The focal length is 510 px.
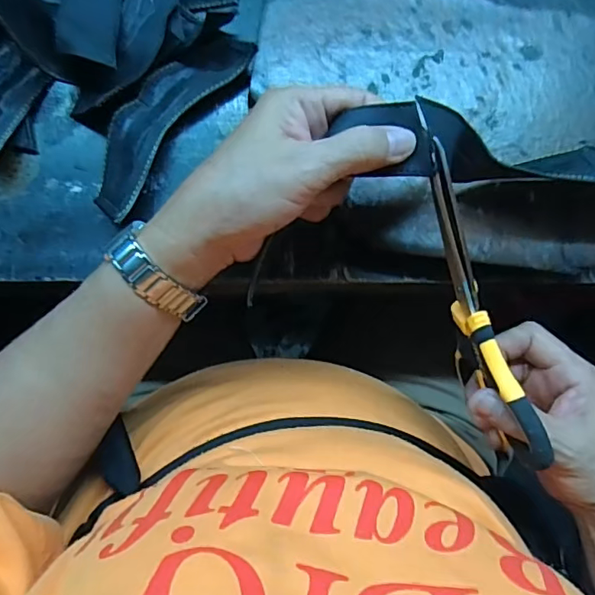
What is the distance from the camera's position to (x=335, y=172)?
0.24 metres

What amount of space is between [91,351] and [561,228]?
295mm

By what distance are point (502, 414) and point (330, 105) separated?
0.19m

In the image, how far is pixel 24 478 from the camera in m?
0.26

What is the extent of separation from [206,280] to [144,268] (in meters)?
0.04

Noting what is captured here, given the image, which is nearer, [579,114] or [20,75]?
[20,75]

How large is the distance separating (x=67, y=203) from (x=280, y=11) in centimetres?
17.9

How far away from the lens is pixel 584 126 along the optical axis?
0.34 m

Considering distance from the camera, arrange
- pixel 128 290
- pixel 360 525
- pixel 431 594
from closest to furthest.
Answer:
pixel 431 594 → pixel 360 525 → pixel 128 290

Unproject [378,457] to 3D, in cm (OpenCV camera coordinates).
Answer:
(4.5, 9.1, 28.6)

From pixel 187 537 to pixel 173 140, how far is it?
0.784 feet

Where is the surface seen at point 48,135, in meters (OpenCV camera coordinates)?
(-0.158, -0.102, 0.318)

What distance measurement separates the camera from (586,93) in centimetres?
34.6

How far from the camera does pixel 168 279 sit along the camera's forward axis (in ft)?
0.82

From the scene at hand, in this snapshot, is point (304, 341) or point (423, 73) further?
point (304, 341)

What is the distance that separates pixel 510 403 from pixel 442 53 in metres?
0.22

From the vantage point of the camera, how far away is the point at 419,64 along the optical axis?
33.1 centimetres

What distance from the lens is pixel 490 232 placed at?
1.078ft

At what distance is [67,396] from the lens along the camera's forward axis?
258mm

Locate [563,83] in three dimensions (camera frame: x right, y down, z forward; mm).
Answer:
(173, -139, 344)

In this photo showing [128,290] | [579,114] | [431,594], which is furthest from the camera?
[579,114]

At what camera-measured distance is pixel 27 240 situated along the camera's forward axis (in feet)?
1.03

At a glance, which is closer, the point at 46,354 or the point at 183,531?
the point at 183,531
